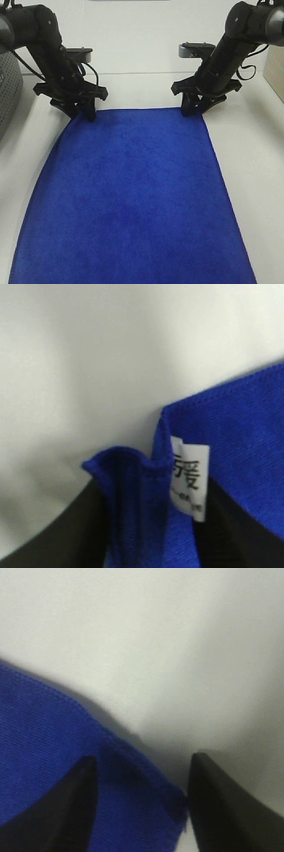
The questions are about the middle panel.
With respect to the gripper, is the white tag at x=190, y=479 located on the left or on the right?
right
